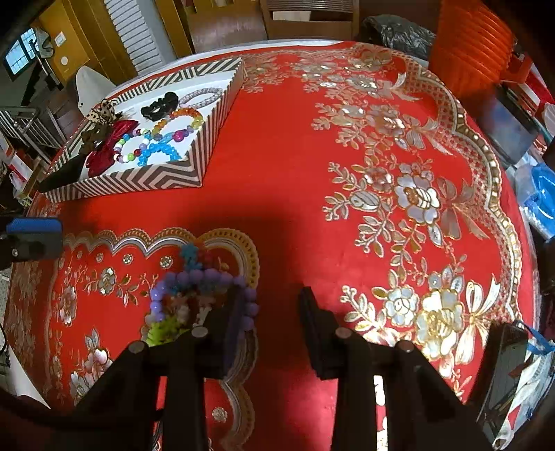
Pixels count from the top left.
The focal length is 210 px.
What's the depth to the surface at (x=246, y=154) (cm)? Number only.
18
distance camera the surface at (x=256, y=118)
(Unit: cm) Number only.
21
Estimate the distance between the camera and the surface at (x=188, y=194). (Unit: cm) Number only.
17
Estimate the camera's range to the surface at (x=264, y=324). (Unit: cm) Number only.
12
